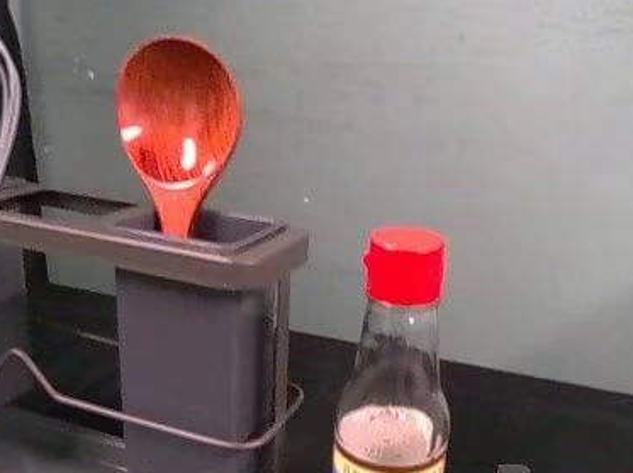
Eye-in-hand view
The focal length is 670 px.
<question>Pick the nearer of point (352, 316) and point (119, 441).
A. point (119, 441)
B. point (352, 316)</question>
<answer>A.</answer>
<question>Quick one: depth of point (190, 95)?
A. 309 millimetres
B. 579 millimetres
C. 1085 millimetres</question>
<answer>A.</answer>
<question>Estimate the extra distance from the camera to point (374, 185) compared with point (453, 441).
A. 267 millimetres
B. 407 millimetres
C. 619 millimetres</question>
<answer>B.</answer>
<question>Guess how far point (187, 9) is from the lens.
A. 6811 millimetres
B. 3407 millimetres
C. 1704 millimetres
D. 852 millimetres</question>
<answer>D.</answer>
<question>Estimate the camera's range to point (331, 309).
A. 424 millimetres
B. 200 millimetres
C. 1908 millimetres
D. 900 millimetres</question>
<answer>D.</answer>
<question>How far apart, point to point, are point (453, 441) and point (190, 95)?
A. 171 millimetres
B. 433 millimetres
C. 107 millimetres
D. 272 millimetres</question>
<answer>D.</answer>
